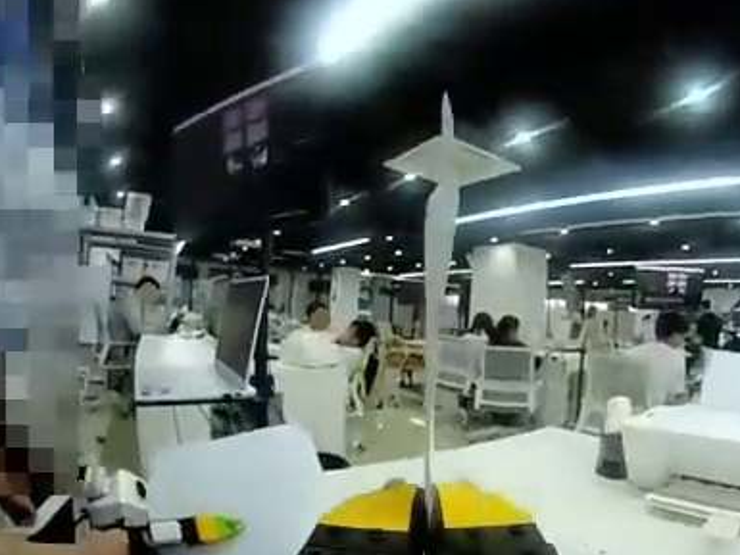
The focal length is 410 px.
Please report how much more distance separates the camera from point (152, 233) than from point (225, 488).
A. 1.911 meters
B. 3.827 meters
B
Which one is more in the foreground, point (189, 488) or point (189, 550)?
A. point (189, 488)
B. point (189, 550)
B
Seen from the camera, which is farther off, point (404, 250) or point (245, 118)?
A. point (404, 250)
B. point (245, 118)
A
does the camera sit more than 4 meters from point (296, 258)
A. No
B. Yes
B
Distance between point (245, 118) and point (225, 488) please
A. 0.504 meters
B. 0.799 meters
B
